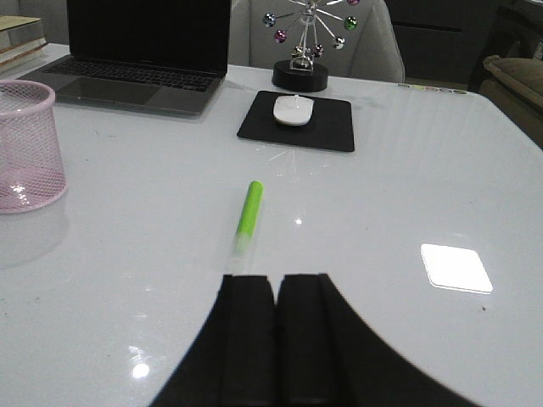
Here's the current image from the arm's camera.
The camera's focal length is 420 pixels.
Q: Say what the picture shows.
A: The picture shows a white table with a laptop, a white mouse on a black pad, a pink mesh holder, a green marker-like object and a small white square on it.
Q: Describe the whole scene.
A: A glossy white table holds a green and whitish marker-like object near the middle, a pink mesh holder on the left and a flat white square on the right. Towards the back are an open laptop, a white mouse on a black pad and an ornament with colorful shiny balls on a black base. A dark gripper reaches in from the bottom edge.
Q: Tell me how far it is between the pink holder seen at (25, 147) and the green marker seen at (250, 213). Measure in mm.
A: 206
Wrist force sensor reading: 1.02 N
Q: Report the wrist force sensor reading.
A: 1.02 N
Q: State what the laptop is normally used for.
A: A laptop is normally used for computing tasks such as typing, browsing the internet and running programs.
